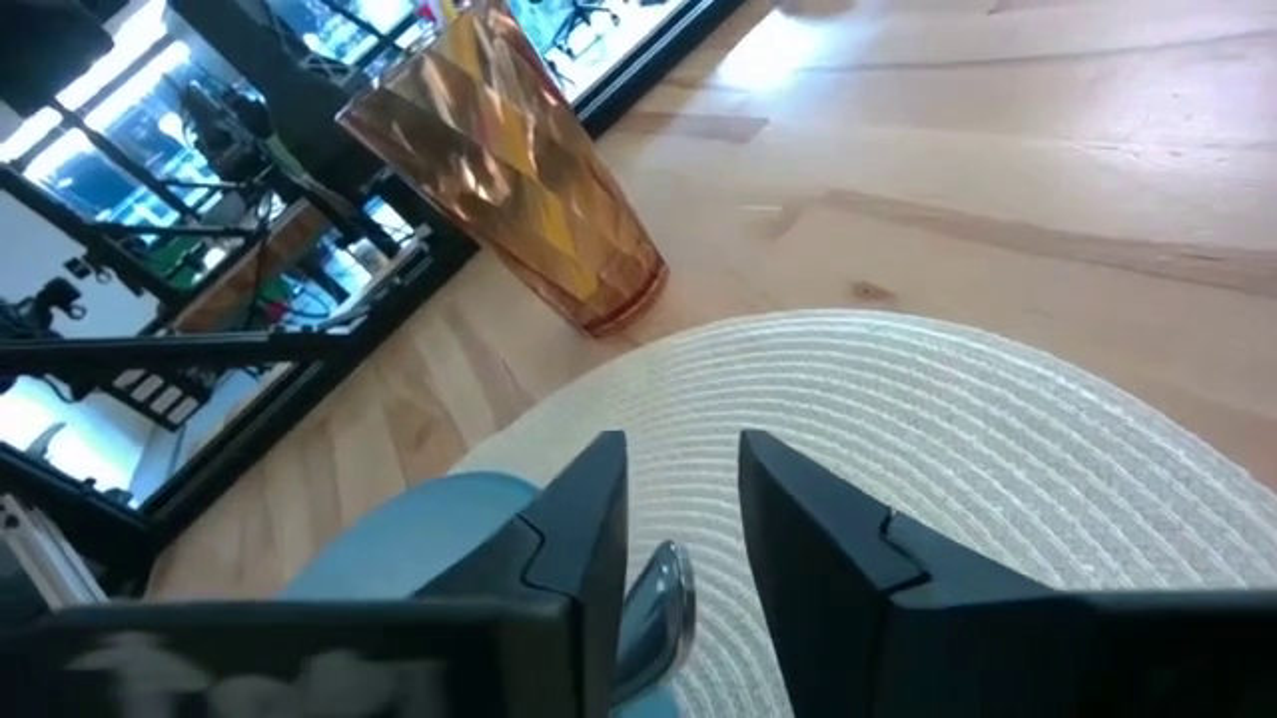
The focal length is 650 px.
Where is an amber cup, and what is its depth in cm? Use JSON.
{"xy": [467, 120], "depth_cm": 26.2}
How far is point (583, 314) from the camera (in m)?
0.335
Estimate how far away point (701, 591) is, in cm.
20.7
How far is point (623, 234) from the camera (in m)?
0.324
